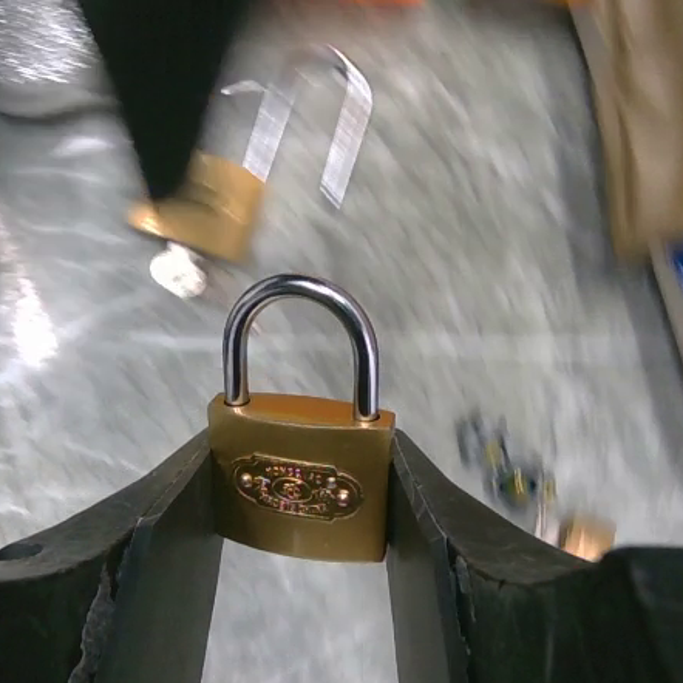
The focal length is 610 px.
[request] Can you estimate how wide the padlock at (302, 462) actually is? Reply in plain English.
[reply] My estimate is 4.0 centimetres.
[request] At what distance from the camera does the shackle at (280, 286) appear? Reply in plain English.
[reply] Roughly 12.9 centimetres.
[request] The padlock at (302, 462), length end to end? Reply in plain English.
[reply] Approximately 5.9 centimetres.
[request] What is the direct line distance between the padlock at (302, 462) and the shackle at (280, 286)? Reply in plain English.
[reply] Approximately 3.7 centimetres.
